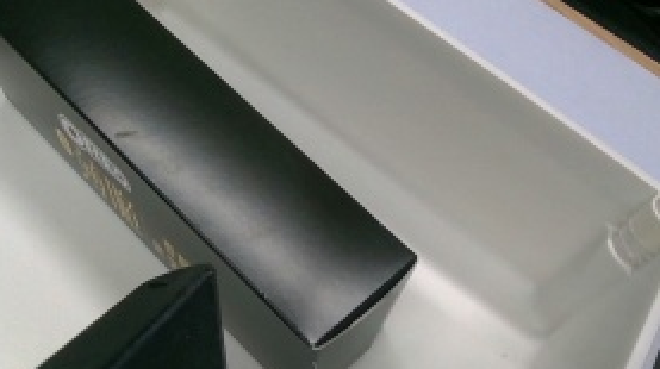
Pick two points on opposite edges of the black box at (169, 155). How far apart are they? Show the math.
True size ≈ 6.6 cm
Opposite edges: (115, 210), (235, 90)
Apparent size = √((235 − 115)² + (210 − 90)²) = 170 px
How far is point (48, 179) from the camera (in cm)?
21.4
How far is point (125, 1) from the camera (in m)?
0.197
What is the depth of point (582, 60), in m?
0.380
